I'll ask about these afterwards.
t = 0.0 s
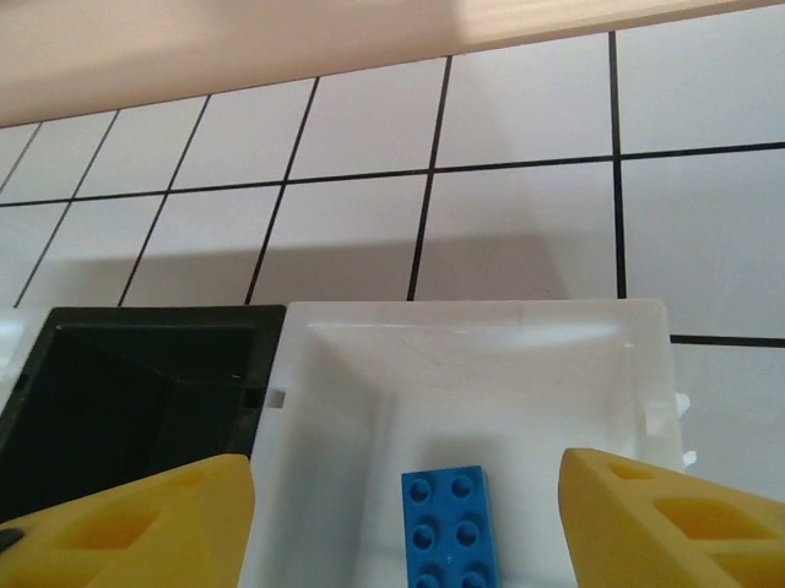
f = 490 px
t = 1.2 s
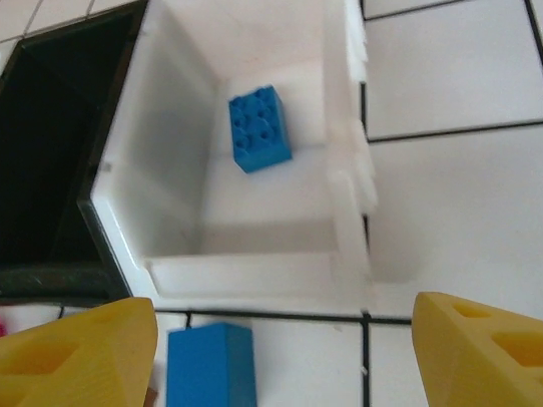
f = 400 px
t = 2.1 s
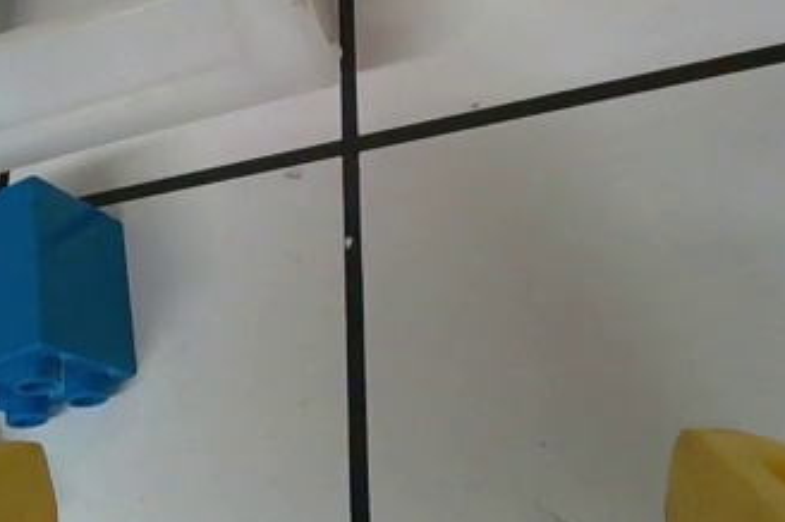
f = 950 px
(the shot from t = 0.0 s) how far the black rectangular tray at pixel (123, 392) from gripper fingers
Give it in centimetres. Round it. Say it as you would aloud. Nineteen centimetres
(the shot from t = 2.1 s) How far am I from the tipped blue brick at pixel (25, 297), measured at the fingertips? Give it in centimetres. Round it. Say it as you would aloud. Eleven centimetres
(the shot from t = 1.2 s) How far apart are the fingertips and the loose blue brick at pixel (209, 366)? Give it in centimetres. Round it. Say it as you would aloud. Ten centimetres
